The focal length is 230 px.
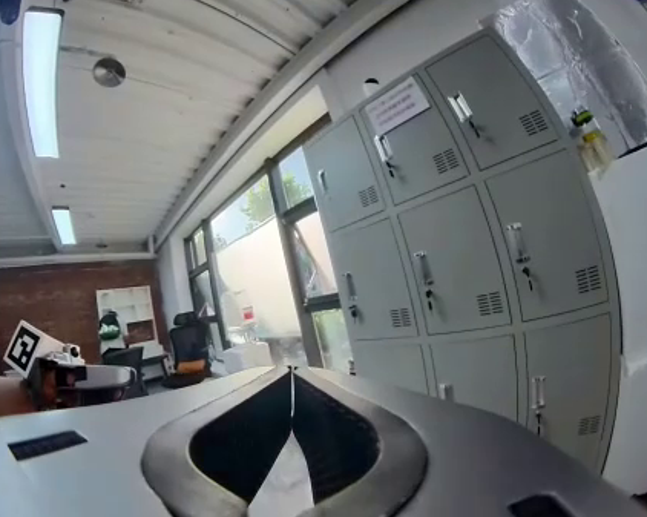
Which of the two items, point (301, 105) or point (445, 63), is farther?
point (301, 105)

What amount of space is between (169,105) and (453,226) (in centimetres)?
223.5

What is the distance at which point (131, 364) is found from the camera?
1.731 metres

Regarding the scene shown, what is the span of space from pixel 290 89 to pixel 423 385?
6.803 ft

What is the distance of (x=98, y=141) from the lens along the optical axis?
1.448 m

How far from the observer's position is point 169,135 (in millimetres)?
1821

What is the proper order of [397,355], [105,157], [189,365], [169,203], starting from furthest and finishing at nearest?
[169,203] > [189,365] > [105,157] > [397,355]

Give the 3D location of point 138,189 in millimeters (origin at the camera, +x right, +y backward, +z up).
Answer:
(-2369, -2381, 886)

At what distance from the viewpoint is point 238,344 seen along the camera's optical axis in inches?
68.05

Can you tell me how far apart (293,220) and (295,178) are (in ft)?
1.330

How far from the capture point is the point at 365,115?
831mm

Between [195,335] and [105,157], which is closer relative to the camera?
[105,157]

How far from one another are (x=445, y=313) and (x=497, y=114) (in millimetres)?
642

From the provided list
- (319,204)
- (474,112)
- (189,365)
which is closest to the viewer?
(474,112)

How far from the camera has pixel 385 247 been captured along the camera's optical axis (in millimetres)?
825

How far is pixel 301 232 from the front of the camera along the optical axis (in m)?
2.140

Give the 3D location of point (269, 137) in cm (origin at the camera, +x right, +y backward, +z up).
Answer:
(-49.2, -195.5, 112.8)

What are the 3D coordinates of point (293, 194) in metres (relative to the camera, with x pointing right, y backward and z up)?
(-0.283, -2.160, 0.620)

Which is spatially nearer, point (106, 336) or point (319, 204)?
point (319, 204)

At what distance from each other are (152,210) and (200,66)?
2.515m

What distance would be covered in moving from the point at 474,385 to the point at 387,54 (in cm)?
177.6

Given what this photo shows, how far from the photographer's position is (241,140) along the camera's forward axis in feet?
6.537

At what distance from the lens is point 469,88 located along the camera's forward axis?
59.0 centimetres
